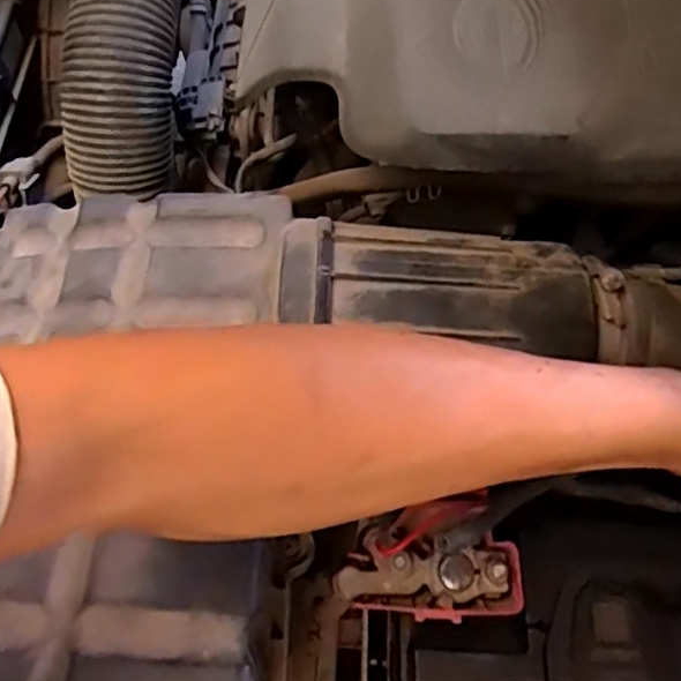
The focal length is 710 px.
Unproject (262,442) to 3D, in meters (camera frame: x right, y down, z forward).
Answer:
(-0.023, 0.029, 0.217)

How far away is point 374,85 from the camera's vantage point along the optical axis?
0.393 meters

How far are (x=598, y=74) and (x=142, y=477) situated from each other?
0.327 m

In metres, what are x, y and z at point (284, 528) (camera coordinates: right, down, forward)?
(-0.019, 0.061, 0.247)

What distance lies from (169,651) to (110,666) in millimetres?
25

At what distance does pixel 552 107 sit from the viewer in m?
0.377

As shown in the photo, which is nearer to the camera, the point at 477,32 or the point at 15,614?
the point at 15,614

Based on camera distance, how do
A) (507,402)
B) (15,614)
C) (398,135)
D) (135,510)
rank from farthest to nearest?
(398,135) → (15,614) → (507,402) → (135,510)

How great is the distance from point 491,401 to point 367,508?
0.184ft

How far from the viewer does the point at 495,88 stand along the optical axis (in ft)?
1.255

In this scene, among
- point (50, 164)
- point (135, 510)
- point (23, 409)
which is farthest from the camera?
point (50, 164)

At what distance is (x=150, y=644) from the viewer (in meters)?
0.326

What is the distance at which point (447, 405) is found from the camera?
0.242m

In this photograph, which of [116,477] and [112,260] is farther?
[112,260]

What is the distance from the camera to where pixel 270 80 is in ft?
1.457

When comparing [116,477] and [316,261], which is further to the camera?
[316,261]

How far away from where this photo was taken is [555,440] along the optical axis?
262 mm

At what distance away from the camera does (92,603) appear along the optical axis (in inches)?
13.02

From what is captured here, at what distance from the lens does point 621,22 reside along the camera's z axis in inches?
15.95

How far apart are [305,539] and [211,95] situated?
1.254ft

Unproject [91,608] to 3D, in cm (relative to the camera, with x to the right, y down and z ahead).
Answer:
(-10.9, 11.5, 33.0)

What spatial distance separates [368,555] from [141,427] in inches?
7.34

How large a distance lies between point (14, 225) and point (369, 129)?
229 mm
